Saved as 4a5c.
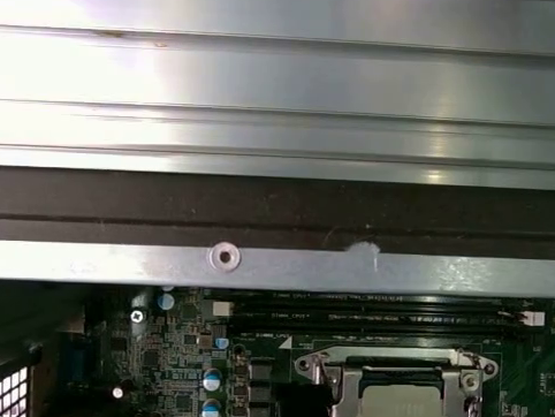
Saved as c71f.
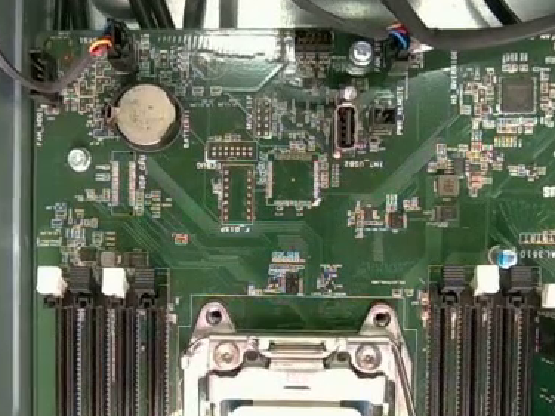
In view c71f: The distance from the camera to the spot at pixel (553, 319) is 6.8 inches.
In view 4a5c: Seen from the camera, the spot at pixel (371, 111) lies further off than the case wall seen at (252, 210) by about 7.0 inches.
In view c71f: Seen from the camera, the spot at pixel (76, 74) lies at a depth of 7.3 inches.
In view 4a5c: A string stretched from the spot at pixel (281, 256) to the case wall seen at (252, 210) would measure 0.4 inches.
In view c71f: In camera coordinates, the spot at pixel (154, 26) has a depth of 8.4 inches.
